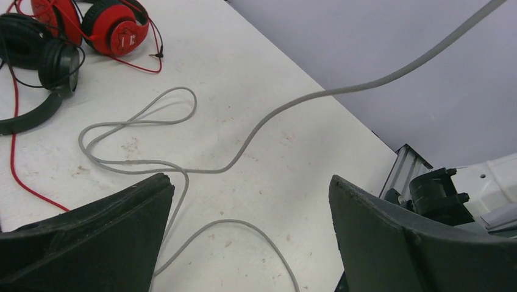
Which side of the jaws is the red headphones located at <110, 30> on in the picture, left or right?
Left
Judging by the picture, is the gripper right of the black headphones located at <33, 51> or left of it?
Right
